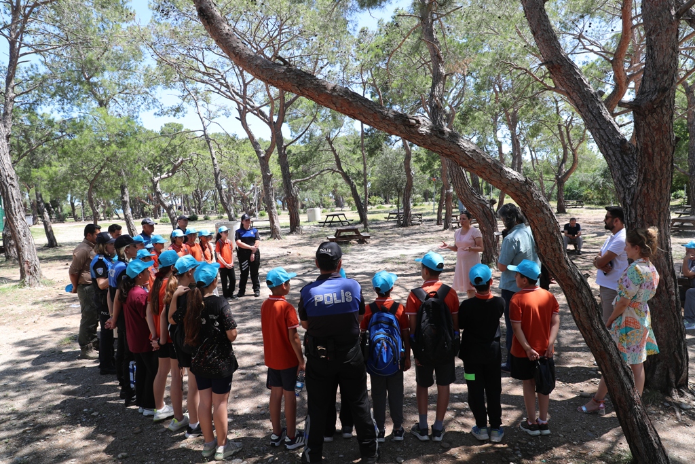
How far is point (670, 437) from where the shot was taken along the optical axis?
127 inches

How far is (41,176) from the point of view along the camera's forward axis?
16.4 m

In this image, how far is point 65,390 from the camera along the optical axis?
4.50 meters

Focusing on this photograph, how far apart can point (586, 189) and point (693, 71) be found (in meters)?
43.6

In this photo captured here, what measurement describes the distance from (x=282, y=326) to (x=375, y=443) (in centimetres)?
104

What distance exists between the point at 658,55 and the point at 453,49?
30.5 feet

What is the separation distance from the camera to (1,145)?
1021cm

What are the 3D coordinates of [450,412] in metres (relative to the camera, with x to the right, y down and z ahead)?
(0.92, 1.60, 3.78)

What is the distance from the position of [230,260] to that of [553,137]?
29.0 m

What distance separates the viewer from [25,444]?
3.55 m

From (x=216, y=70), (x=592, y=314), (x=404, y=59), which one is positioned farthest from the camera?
(x=216, y=70)

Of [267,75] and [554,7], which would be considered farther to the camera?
[554,7]

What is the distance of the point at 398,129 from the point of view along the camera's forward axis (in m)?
2.84

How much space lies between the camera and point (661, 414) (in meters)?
3.56

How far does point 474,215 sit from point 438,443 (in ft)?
23.4

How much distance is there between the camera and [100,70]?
16.3m

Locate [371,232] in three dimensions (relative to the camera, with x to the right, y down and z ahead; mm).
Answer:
(1193, 0, 21016)

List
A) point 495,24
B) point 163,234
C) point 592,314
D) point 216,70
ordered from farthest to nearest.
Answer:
point 163,234, point 216,70, point 495,24, point 592,314

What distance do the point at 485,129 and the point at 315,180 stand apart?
48.2 ft

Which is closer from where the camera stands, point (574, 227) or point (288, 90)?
point (288, 90)

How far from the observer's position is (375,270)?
10844mm

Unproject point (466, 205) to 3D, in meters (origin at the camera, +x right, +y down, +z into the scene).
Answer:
(2.72, -0.61, 9.71)
